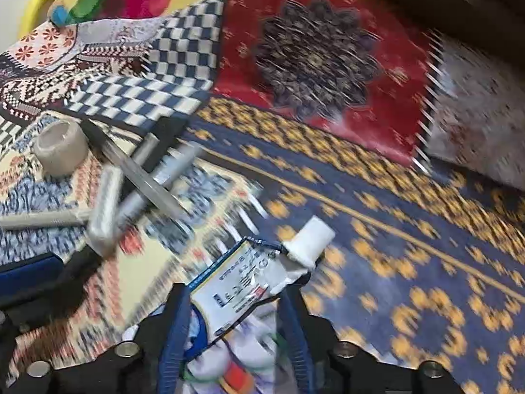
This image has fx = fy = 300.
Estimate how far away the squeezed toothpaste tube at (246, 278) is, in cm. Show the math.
Real size: about 2.7 cm
Endpoints: (226, 252), (265, 302)
Size in pixels = sqrt((265 - 226)^2 + (302 - 252)^2) = 63 px
Depth = focal length * real size / size in pixels = 300 * 2.7 / 63 = 12.9 cm
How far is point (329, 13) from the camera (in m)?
0.203
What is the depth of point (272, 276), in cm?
12.3
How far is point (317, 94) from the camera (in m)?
0.238
